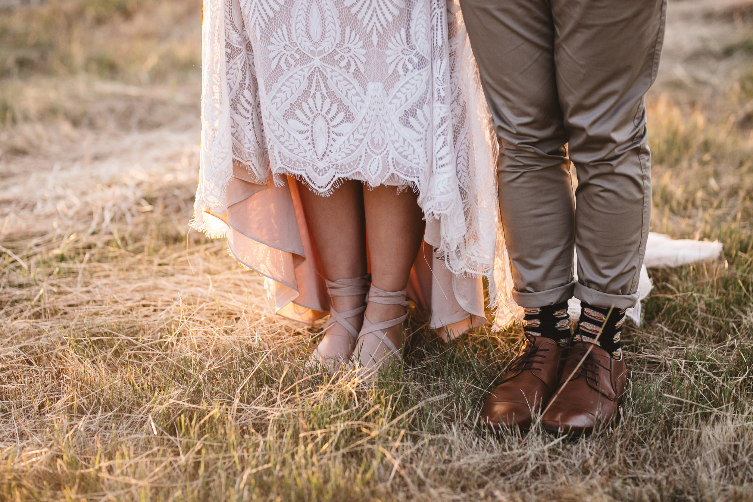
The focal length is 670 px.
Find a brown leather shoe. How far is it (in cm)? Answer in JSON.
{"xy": [586, 391], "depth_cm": 111.5}
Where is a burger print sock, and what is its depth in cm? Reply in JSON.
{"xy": [601, 326], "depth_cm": 115.3}
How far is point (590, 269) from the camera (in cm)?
113.1
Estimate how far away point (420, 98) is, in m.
1.10
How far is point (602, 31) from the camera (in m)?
0.99
